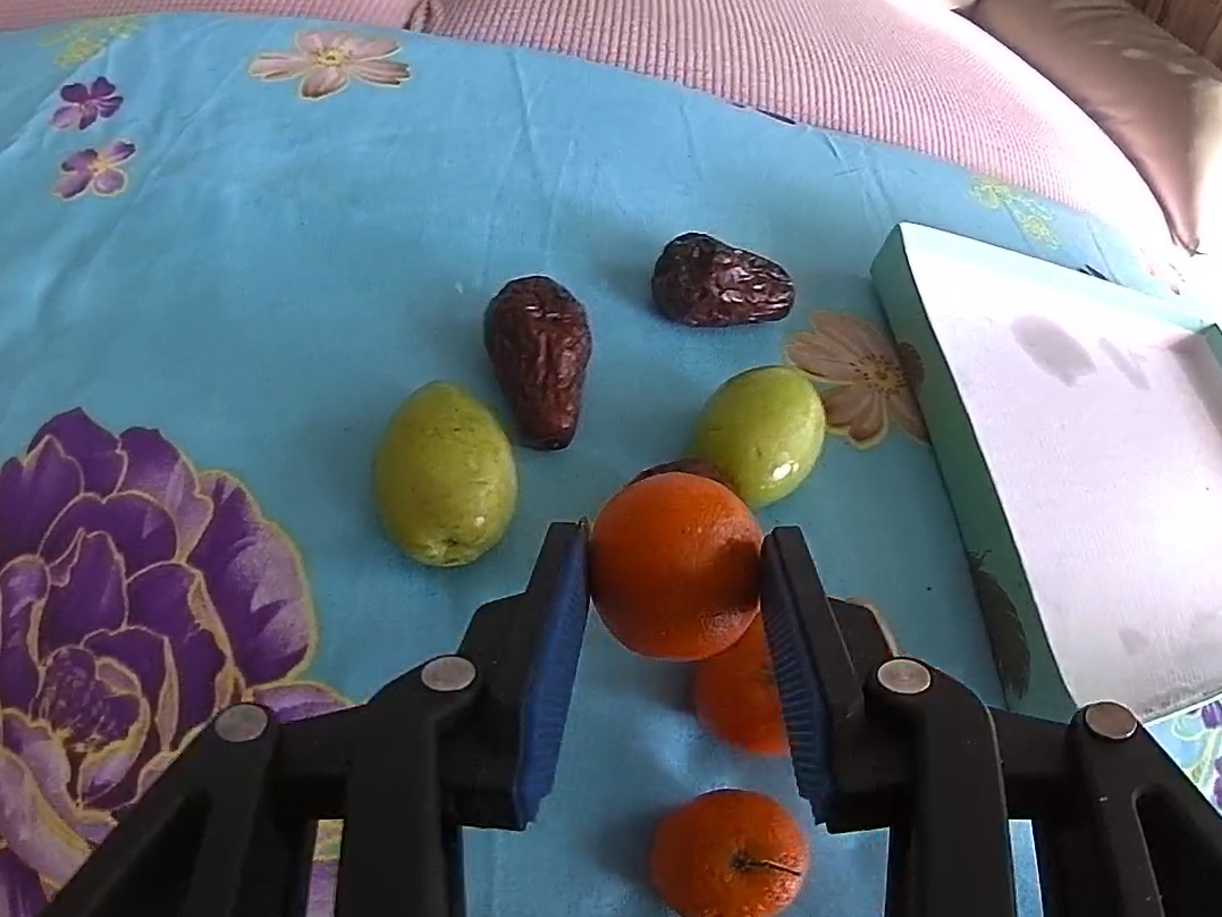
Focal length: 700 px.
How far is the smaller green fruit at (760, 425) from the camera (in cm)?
21.1
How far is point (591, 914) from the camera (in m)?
0.122
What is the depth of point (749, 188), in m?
0.339
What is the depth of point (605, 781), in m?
0.146
